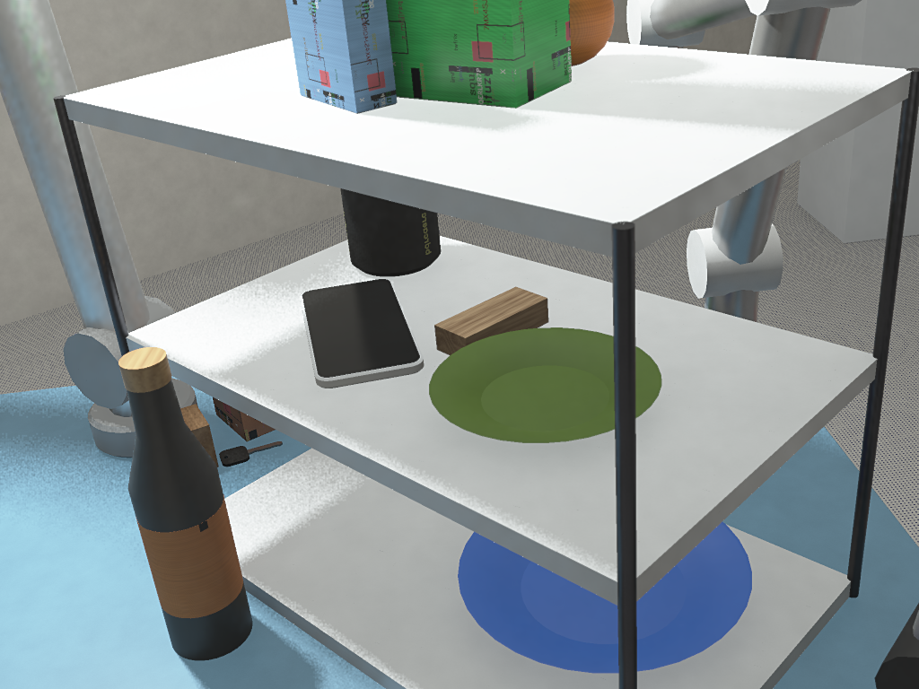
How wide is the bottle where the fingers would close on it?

around 57 millimetres

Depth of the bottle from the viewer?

around 681 millimetres

